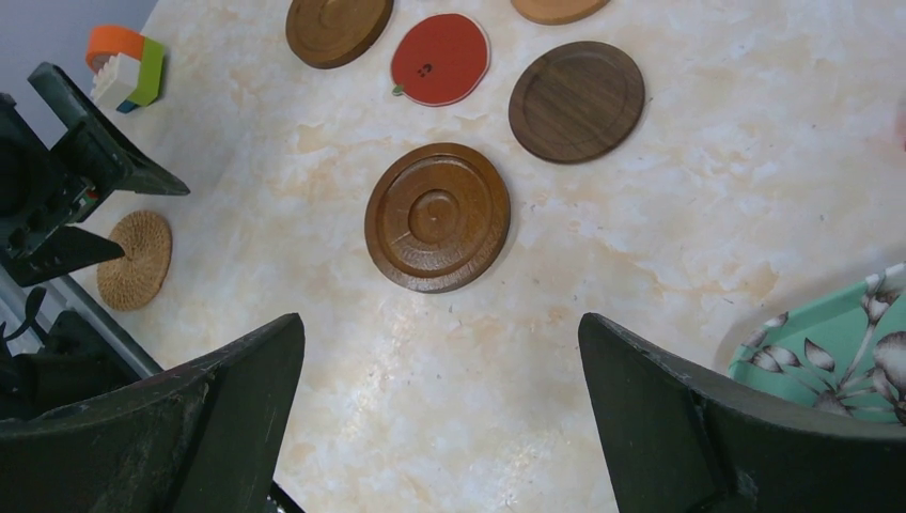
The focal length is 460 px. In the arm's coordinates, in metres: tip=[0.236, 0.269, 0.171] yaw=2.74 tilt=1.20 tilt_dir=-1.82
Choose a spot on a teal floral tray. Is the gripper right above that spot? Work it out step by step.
Teal floral tray: pixel (822, 357)
Spot straight below the gripper: (538, 361)
Gap right in the image: about 0.147 m
Gap up in the image: about -0.004 m
Image right, in the arm's axes = (cos(yaw), sin(yaw)) = (cos(2.74), sin(2.74)) = (-0.920, 0.391)
Image up, in the arm's axes = (-sin(yaw), cos(yaw)) = (-0.391, -0.920)
Move = gap right * image right + gap up * image up = 0.147 * (-0.920, 0.391) + (-0.004) * (-0.391, -0.920) = (-0.134, 0.061) m
Target = tip + move = (0.236, 0.269) + (-0.134, 0.061) = (0.102, 0.330) m
Distance to move = sqrt((-0.134)^2 + 0.061^2) = 0.147 m
Lined up (within 0.02 m)? 0.147 >= 0.02, so no
